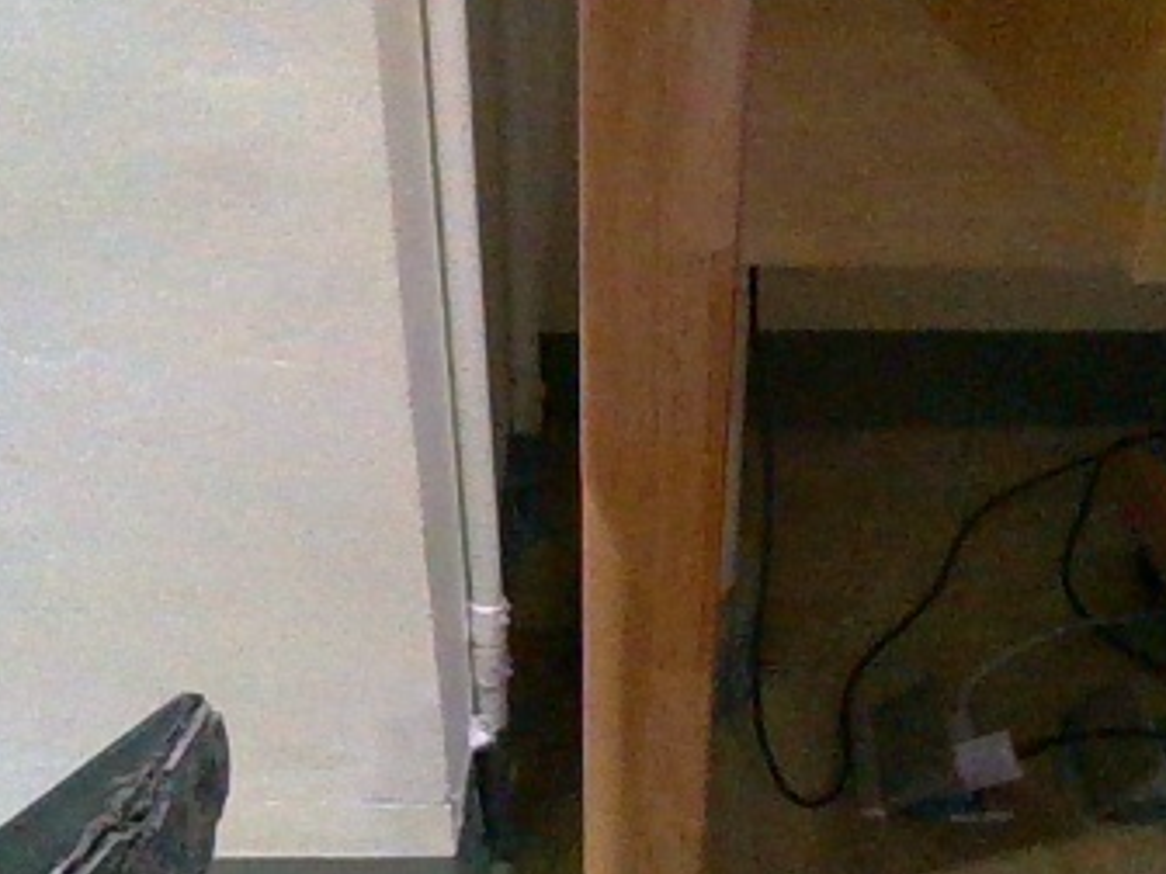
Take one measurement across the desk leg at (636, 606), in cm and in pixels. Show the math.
Real span ≈ 3.7 cm
Opposite edges: (583, 604), (715, 609)
Span in the image = sqrt((715 - 583)^2 + (609 - 604)^2) = 132 px
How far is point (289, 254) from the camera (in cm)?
64.7
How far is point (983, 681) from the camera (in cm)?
120.7
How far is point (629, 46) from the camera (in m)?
0.30
